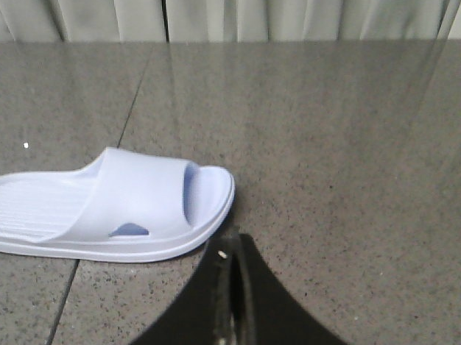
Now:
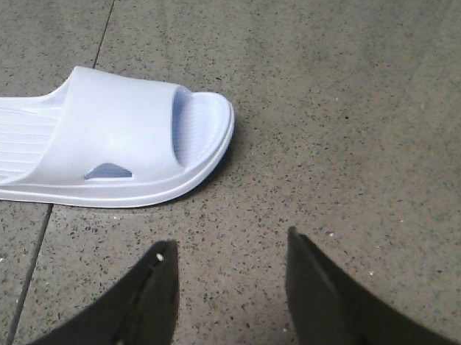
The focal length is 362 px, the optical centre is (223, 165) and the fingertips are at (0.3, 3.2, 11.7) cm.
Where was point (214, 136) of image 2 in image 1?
[217, 202]
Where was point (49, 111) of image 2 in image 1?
[81, 183]
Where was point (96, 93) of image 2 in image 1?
[123, 167]
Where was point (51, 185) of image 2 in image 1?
[80, 242]
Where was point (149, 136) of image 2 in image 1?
[164, 201]
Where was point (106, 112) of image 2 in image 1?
[131, 182]
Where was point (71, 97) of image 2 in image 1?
[104, 171]
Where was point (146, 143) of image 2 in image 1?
[162, 207]
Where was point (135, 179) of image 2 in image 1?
[151, 236]
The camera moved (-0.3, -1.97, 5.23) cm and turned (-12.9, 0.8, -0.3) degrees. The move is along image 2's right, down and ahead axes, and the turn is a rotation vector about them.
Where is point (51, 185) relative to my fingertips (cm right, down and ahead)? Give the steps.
Match in image 1: (80, 242)
Lens distortion: small
Without the rotation = (80, 242) rotated by (12.9, -0.8, 0.3) degrees = (77, 159)
Disparity in x = 77 - 51 = 26 px
Pixels from centre = 77 - 223 = -146 px
Depth = (focal length × move right - pixels from centre × move ahead) / disparity = (362 × (-0.3) - (-146) × 5.23) / 26 = (-108.6 - (-763.58)) / 26 = 654.98 / 26 = 25.2 cm
Right of the camera = (x - centre x) × depth / focal length = (51 - 223) × 25.2 / 362 = -12.0 cm
Down from the camera = (y - centre y) × depth / focal length = (185 - 165) × 25.2 / 362 = 1.4 cm
Offset = (right, down, depth) - fingertips = (-12.0, 1.4, 25.2) - (0.3, 3.2, 11.7) = (-12.3, -1.8, 13.5) cm
Is that point where the fingertips would close? no
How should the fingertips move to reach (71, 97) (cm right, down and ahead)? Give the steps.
Match in image 1: (104, 171)
Lens distortion: small, but the parallax is too slight for a reliable depth
Estimated depth ≈ 25.3 cm
Right of the camera = (x - centre x) × depth / focal length = (71 - 223) × 25.3 / 362 = -10.6 cm
Down from the camera = (y - centre y) × depth / focal length = (97 - 165) × 25.3 / 362 = -4.8 cm
Offset = (right, down, depth) - fingertips = (-10.6, -4.8, 25.3) - (0.3, 3.2, 11.7) = (-10.9, -8.0, 13.6) cm
Is that point where the fingertips would close? no
